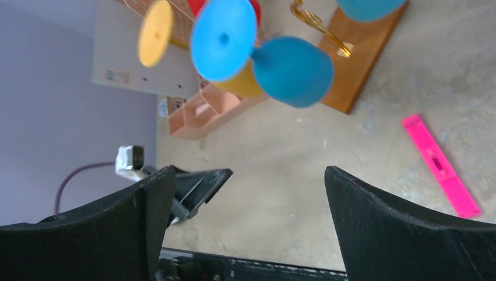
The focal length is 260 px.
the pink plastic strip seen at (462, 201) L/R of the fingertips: right
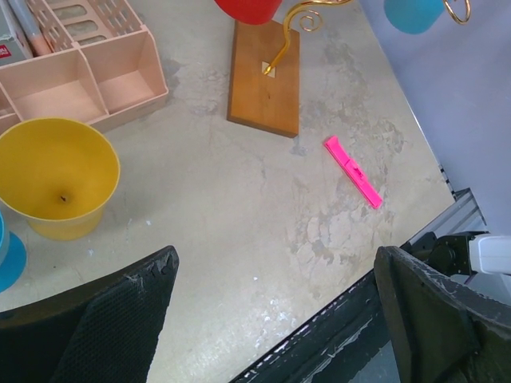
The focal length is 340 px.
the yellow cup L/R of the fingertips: left
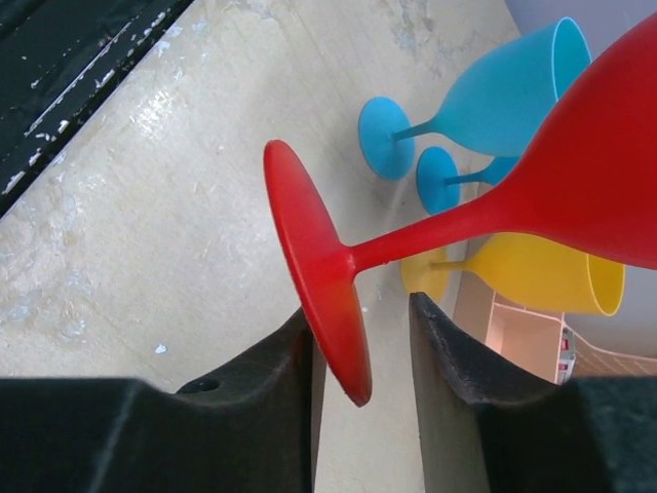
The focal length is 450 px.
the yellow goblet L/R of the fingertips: right
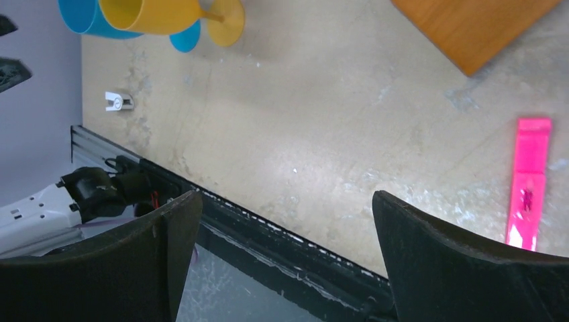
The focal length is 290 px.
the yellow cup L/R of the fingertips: left
